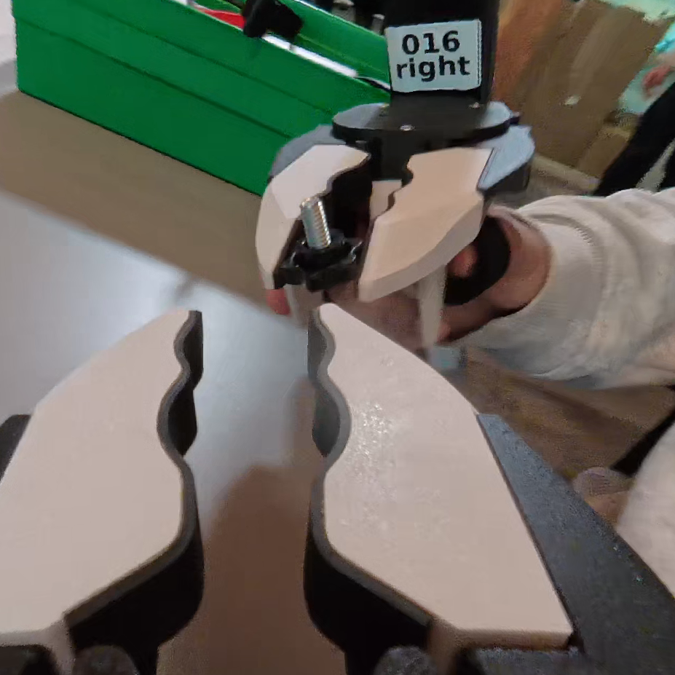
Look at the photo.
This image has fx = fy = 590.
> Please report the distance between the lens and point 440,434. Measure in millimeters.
about 92 millimeters
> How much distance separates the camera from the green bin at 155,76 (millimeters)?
about 392 millimeters
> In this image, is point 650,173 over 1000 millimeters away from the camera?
yes
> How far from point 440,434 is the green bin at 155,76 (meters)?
about 0.383 meters
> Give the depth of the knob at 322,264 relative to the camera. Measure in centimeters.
about 16.0 centimeters
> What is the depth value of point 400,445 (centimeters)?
about 8.9 centimeters
